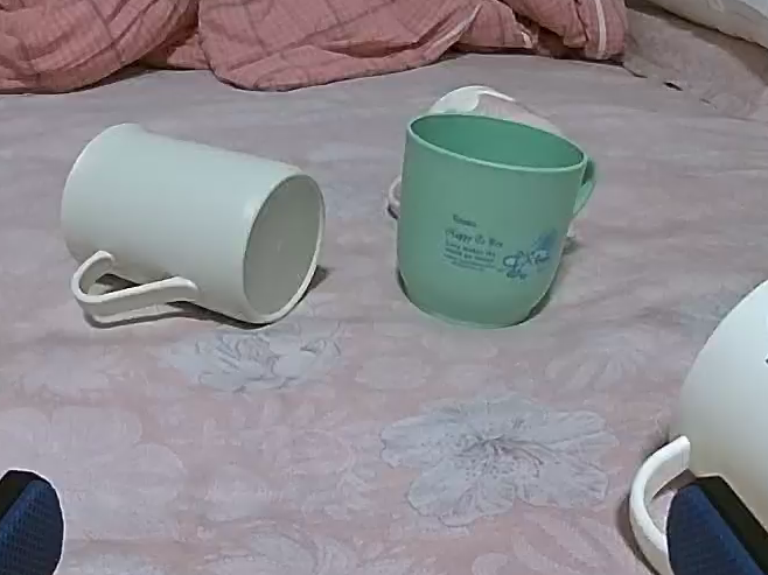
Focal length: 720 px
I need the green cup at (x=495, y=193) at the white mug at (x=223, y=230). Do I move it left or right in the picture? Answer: left
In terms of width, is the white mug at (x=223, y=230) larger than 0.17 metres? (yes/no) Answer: no
